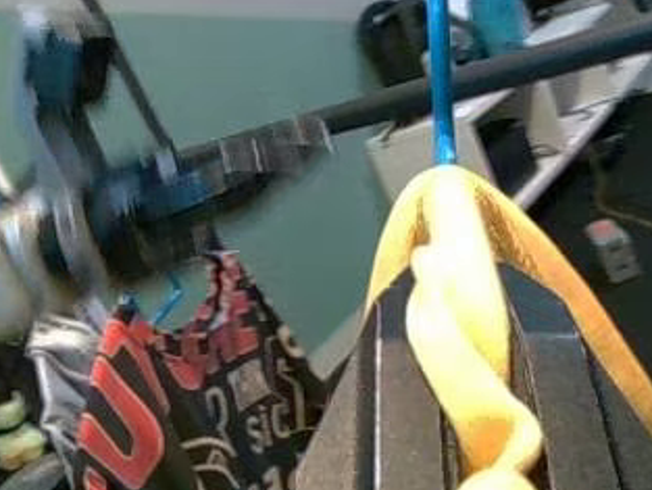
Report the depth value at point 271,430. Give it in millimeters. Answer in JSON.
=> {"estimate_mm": 765}
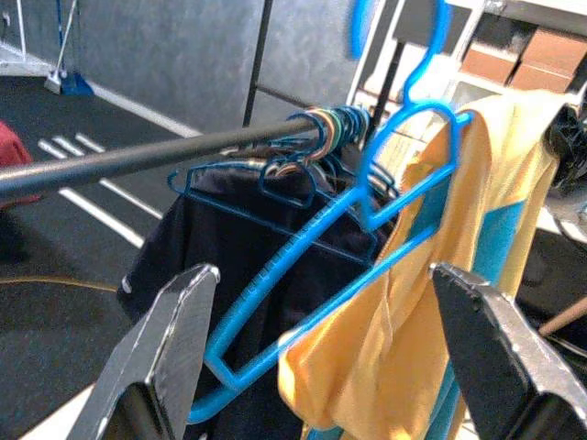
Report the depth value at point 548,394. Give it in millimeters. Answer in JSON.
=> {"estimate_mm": 63}
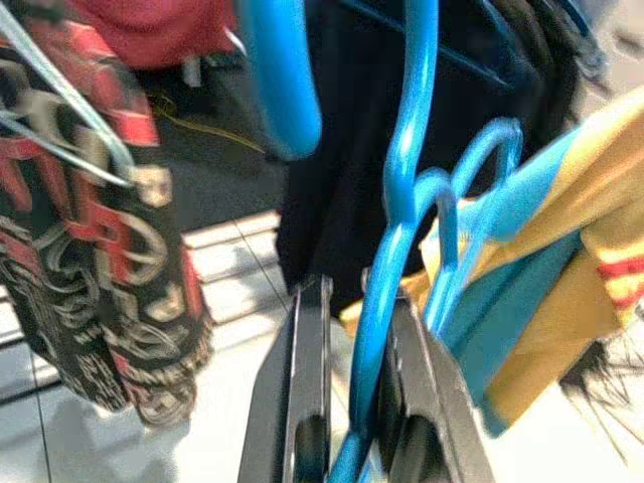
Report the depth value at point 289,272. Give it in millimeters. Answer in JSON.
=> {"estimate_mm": 974}
